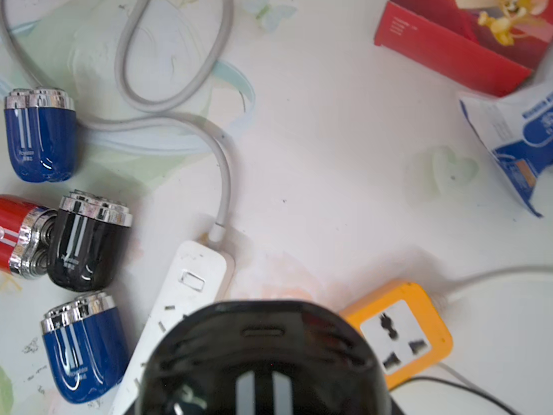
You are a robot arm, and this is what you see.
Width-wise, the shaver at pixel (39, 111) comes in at 5.3 cm.
